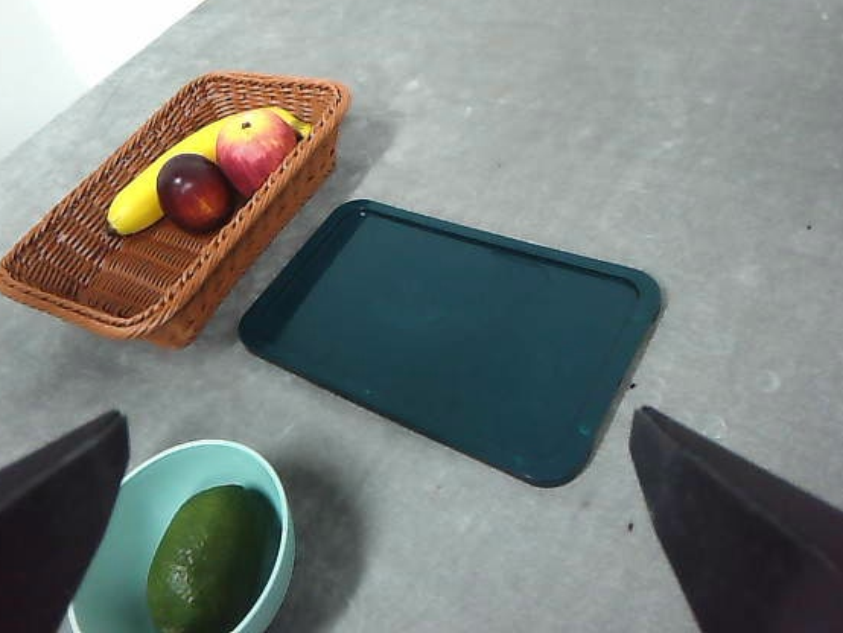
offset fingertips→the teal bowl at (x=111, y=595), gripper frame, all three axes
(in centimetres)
Left: 14.7 centimeters, then down: 23.3 centimeters, then forward: 18.2 centimeters
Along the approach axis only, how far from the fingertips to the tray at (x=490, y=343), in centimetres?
About 30.1 centimeters
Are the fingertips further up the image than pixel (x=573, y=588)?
Yes
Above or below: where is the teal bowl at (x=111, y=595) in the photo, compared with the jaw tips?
Below
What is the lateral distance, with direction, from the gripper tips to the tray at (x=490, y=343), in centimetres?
Right: 7.4 centimeters
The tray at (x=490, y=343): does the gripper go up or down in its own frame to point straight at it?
Down
